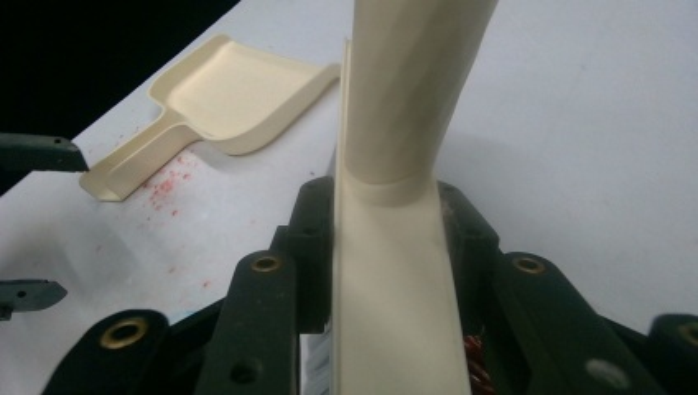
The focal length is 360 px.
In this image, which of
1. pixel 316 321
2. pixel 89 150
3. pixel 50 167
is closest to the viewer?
pixel 316 321

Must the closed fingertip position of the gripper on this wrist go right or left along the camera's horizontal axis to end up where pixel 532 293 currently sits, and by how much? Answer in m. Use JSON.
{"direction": "right", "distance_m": 0.024}

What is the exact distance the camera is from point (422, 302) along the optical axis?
2.99 inches

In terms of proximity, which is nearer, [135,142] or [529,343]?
[529,343]

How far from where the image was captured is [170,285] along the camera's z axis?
19.6 cm

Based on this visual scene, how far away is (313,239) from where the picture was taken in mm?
79

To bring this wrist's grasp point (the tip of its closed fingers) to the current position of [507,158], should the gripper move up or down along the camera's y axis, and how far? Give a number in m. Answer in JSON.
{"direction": "up", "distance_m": 0.025}

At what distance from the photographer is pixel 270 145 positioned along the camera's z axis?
0.242 meters

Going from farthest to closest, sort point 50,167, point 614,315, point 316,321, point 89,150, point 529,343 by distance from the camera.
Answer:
point 89,150 > point 50,167 > point 614,315 > point 316,321 > point 529,343

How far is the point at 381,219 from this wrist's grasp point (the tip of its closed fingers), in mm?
22

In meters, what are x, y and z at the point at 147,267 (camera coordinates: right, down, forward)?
(-0.119, 0.042, 0.211)

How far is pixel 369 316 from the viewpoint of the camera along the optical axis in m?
0.074

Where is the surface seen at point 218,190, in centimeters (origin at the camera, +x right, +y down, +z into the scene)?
(-8.5, -0.5, 23.2)

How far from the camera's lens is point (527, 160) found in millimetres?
170

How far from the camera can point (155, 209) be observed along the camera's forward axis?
0.241 m

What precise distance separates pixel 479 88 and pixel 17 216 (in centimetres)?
37.3

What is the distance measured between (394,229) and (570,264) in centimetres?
8.9

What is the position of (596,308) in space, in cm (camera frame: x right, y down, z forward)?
(8.7, 3.9, 12.4)

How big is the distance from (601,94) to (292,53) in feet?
0.767

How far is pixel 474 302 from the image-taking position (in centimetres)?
8.0

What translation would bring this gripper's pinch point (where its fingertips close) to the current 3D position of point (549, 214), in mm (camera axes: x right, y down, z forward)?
(76, 1, 38)

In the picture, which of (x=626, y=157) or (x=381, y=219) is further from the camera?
(x=626, y=157)

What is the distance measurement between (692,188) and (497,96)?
3.79 inches

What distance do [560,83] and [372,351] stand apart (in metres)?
0.188

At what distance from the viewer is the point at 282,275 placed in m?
0.069

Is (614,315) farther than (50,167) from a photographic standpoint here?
No

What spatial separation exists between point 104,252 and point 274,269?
218 mm
